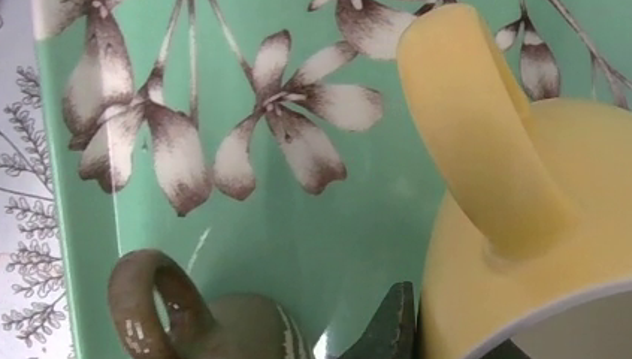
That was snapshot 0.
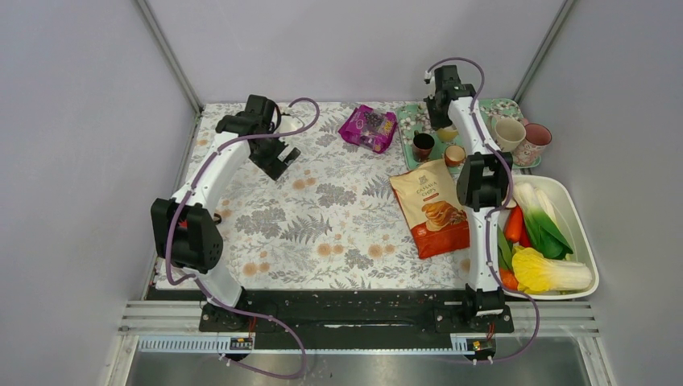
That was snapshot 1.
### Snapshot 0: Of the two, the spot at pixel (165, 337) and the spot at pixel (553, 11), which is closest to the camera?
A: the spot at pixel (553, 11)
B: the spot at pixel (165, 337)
B: the spot at pixel (165, 337)

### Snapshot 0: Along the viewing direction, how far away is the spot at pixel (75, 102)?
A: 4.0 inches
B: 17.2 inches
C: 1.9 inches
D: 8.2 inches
D: 8.2 inches

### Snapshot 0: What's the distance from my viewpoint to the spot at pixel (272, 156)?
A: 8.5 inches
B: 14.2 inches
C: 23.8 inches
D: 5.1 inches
A: 8.5 inches

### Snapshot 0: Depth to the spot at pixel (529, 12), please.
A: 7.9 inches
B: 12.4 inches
A: 7.9 inches

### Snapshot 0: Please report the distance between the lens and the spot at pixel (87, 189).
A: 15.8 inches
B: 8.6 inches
B: 8.6 inches

